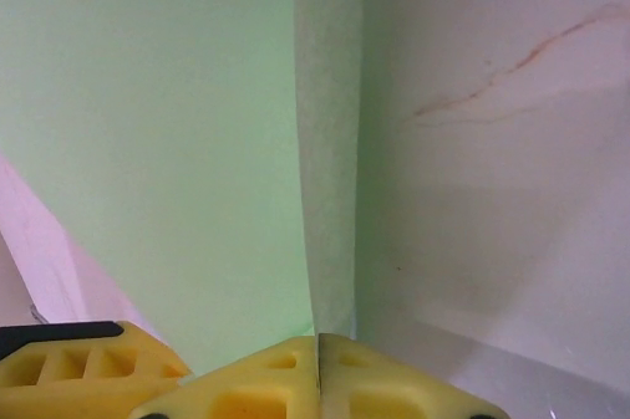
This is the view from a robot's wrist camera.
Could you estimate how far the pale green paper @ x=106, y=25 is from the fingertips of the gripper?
Around 4.9 in.
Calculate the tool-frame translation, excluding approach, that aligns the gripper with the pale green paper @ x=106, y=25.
Left: 2.7 in, up: 1.9 in.
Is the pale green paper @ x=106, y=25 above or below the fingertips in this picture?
Above.
